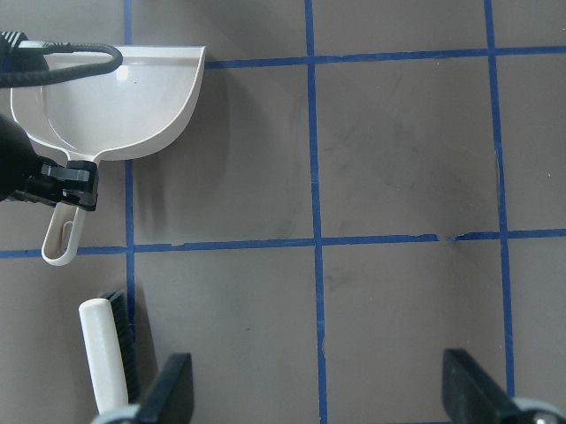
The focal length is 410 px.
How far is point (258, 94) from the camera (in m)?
0.535
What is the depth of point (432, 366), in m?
0.518
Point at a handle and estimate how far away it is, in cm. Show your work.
Position in the image: (62, 240)
Edge pixels: (48, 231), (79, 239)
Size in the image = √((79 - 48)² + (239 - 231)²) = 32 px
True size ≈ 3.4 cm
Depth = focal length × true size / size in the image = 410 × 3.4 / 32 = 43.6 cm
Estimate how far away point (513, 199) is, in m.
0.523
